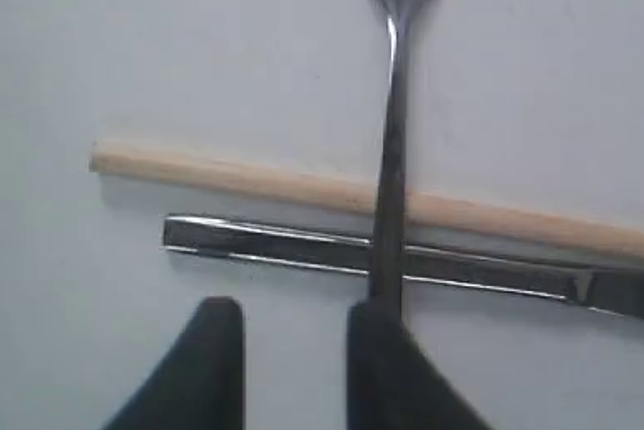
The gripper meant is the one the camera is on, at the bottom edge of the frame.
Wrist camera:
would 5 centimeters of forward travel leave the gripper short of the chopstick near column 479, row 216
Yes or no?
yes
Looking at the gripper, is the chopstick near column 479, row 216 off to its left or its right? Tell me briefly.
The chopstick near column 479, row 216? right.
